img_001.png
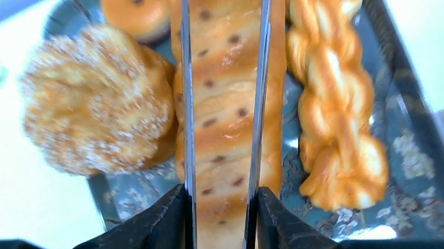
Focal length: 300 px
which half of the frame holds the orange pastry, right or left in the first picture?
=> left
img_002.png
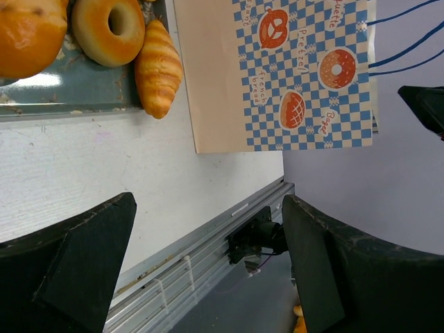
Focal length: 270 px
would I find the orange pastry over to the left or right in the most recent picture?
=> left
